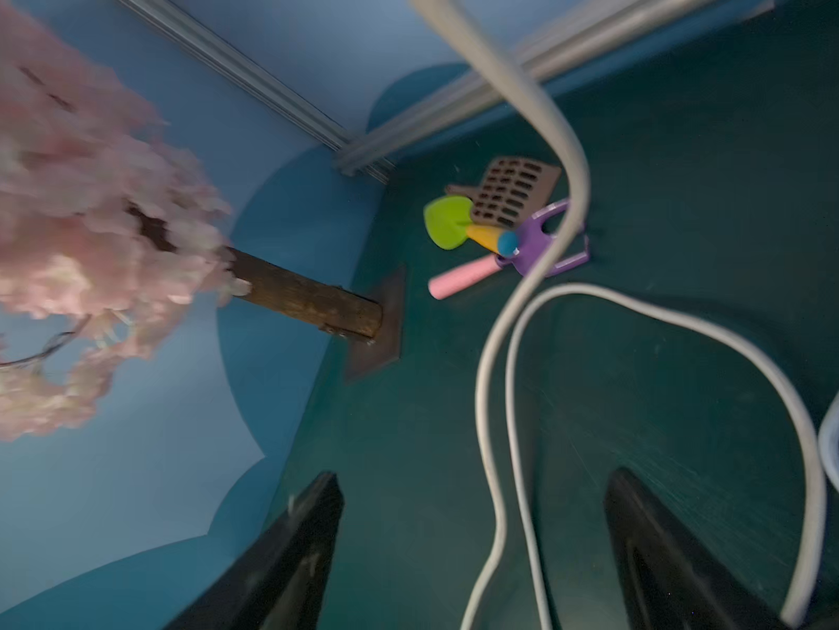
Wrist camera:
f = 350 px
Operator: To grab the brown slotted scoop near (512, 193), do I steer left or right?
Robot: right
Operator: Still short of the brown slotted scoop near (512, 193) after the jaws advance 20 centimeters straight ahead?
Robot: yes
